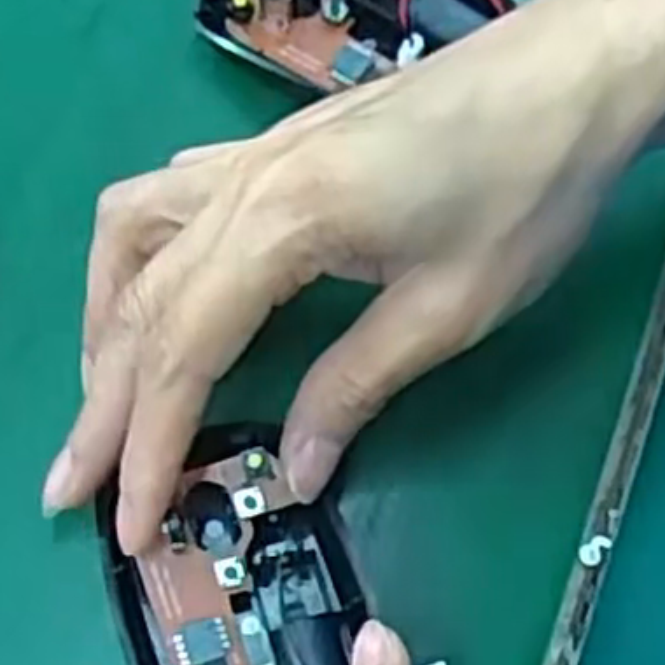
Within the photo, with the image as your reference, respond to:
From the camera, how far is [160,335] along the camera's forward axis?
269 mm

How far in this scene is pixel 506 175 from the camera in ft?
0.87

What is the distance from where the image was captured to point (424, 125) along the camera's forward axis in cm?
26.6

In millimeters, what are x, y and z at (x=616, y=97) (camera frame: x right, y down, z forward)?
(58, -48, 267)

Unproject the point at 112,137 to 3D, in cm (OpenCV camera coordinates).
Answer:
(-6.5, -5.7, 37.3)

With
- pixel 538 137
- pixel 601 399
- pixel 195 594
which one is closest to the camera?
pixel 538 137

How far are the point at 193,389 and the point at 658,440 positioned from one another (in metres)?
0.13

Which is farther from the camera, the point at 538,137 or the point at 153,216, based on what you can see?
the point at 153,216

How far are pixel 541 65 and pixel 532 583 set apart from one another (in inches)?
5.33

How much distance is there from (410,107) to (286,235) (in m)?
0.04

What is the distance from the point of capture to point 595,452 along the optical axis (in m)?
0.34

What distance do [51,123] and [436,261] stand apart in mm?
156

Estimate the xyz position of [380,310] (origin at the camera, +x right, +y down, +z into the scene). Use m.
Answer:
(0.011, -0.005, 0.282)

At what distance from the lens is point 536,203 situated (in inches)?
10.50

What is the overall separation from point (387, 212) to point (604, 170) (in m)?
0.05

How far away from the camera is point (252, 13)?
369 millimetres

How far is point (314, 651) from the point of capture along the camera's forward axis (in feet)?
0.95

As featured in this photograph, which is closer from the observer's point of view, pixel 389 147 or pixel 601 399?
pixel 389 147

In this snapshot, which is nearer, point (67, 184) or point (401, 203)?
point (401, 203)

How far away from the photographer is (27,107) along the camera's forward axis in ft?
1.23

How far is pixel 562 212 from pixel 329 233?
0.162 ft

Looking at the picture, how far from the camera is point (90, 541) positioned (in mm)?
314

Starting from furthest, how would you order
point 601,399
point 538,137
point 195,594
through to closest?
point 601,399
point 195,594
point 538,137
